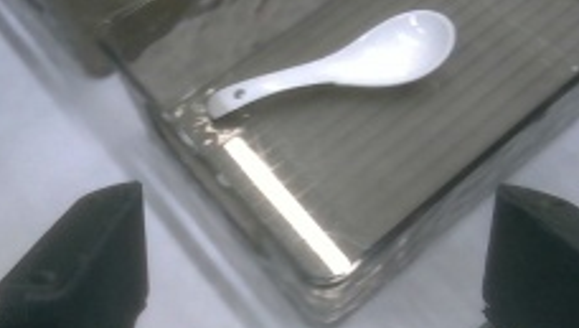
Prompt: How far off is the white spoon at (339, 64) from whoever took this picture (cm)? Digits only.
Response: 29.7

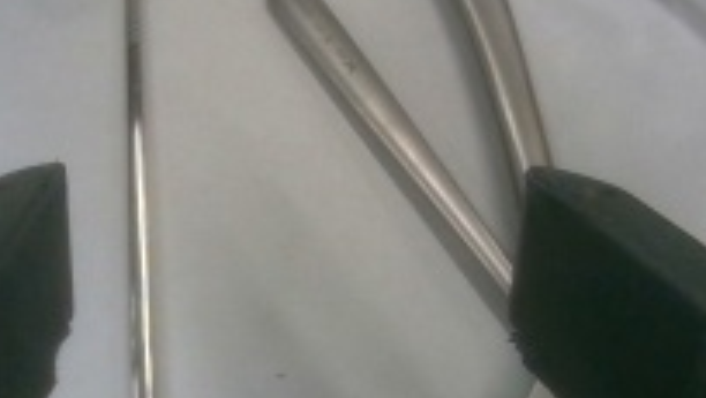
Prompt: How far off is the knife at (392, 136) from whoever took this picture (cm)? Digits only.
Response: 19.1

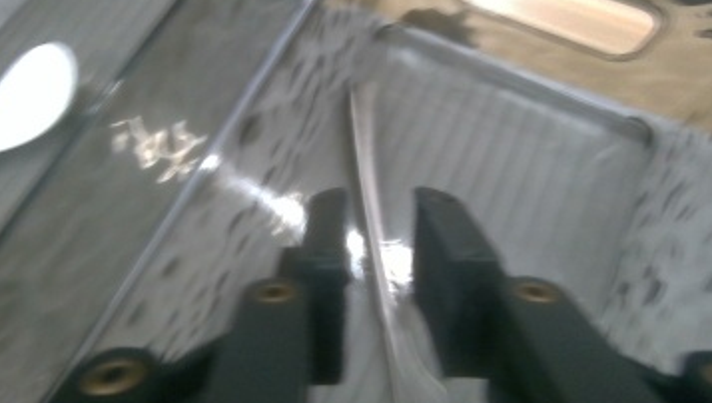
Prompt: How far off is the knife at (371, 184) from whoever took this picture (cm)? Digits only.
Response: 20.8

